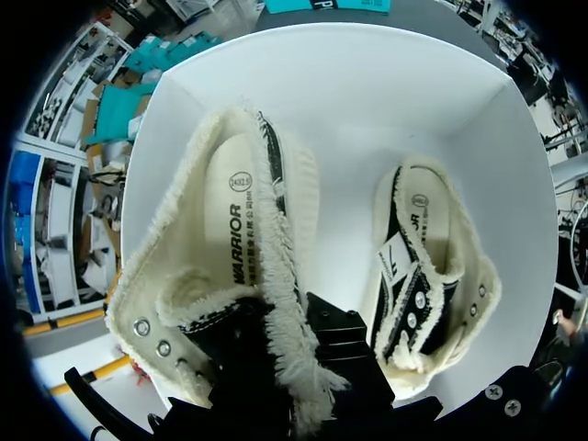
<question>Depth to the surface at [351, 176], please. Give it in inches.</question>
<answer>7.9</answer>
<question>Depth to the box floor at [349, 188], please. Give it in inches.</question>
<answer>7.8</answer>
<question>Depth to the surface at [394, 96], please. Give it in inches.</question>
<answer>5.4</answer>
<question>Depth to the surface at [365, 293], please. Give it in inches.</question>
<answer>7.5</answer>
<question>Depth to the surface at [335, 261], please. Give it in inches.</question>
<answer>7.8</answer>
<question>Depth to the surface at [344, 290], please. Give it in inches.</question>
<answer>7.7</answer>
